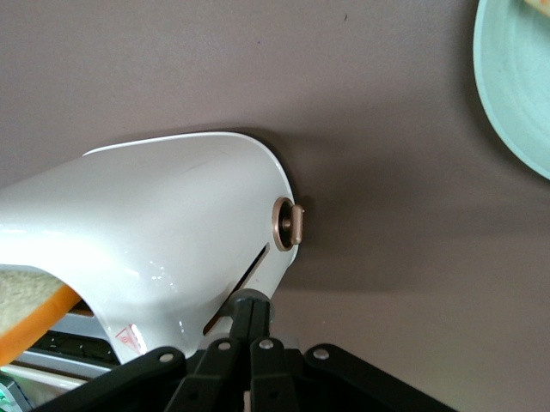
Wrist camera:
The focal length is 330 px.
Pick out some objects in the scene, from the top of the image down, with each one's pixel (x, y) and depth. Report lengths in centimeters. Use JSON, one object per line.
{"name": "light green plate", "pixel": [511, 47], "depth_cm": 18.4}
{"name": "bread slice", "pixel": [31, 302], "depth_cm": 17.0}

